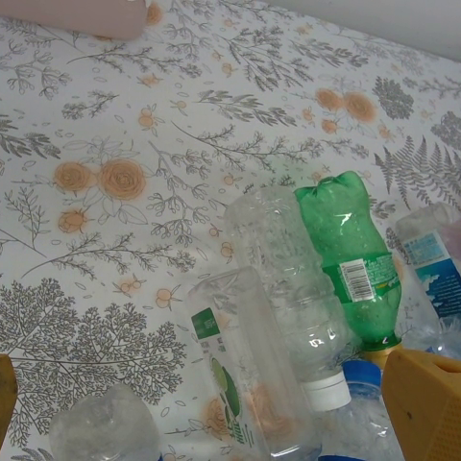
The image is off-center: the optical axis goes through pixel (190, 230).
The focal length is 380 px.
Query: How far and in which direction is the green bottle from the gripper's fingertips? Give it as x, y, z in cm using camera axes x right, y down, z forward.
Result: (12.7, -1.1, 19.6)
